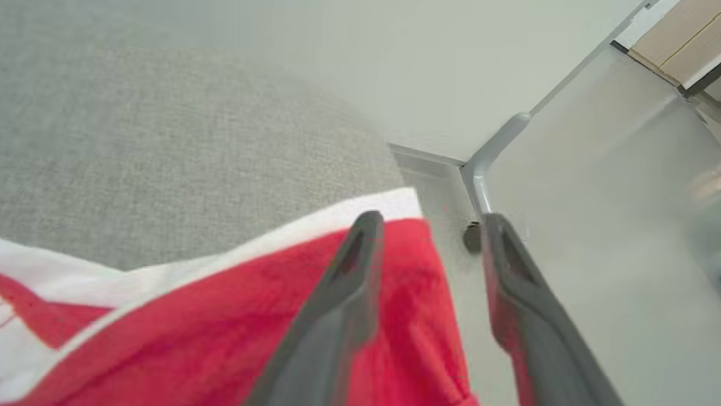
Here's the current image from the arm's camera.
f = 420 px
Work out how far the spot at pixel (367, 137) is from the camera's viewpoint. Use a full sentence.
The depth of the spot at pixel (367, 137) is 306 millimetres.

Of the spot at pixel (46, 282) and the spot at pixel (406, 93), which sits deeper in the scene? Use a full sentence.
Between the spot at pixel (46, 282) and the spot at pixel (406, 93), the greater distance from the camera belongs to the spot at pixel (406, 93).

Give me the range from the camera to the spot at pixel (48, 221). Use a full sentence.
The range from the camera to the spot at pixel (48, 221) is 163 millimetres.

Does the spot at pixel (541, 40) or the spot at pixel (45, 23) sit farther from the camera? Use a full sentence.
Checking the spot at pixel (541, 40) against the spot at pixel (45, 23), the farther from the camera turns out to be the spot at pixel (541, 40).

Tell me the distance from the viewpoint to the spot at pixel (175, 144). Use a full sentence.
The image puts the spot at pixel (175, 144) at a depth of 210 millimetres.

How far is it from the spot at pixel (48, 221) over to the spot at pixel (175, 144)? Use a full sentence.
The spot at pixel (175, 144) lies at a distance from the spot at pixel (48, 221) of about 63 millimetres.

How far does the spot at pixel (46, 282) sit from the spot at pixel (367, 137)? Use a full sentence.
Taking depth into account, the spot at pixel (367, 137) and the spot at pixel (46, 282) are 204 millimetres apart.

